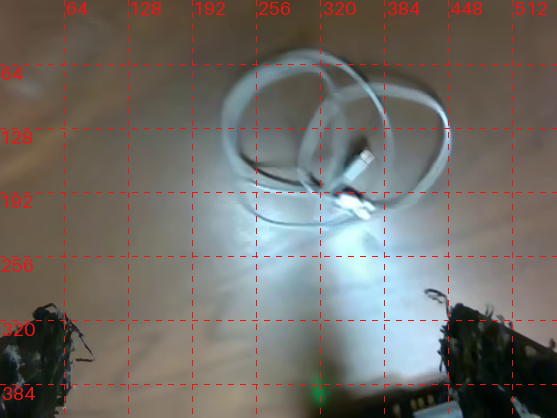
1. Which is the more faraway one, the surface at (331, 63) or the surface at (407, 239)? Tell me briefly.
That would be the surface at (407, 239).
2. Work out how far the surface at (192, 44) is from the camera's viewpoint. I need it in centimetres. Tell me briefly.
The camera is 22.2cm from the surface at (192, 44).
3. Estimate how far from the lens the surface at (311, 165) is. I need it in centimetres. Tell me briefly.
Maybe 26.4cm.
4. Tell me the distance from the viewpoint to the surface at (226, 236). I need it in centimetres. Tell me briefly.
29.5cm, roughly.
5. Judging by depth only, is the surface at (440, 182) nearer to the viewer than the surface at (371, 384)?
yes
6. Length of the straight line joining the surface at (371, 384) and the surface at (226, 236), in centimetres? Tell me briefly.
Looks like 22.8cm.
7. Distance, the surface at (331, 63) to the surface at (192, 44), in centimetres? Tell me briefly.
Roughly 8.5cm.
